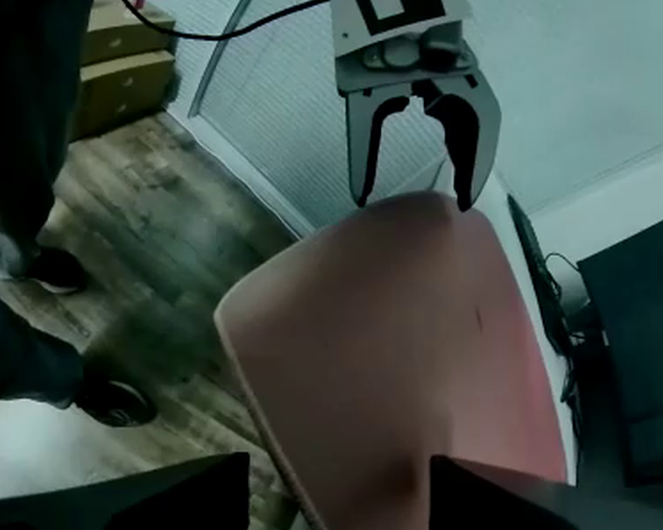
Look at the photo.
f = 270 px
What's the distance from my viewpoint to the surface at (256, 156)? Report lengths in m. I'd say 1.099 meters.
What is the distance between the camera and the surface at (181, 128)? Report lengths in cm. 108.7 centimeters or so.
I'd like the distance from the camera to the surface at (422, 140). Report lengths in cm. Roughly 80.3 centimeters from the viewpoint.
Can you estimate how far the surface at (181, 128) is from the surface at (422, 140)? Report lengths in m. Around 0.987 meters, point to point.
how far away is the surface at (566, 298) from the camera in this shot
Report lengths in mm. The depth is 681 millimeters.
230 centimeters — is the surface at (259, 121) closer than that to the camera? Yes
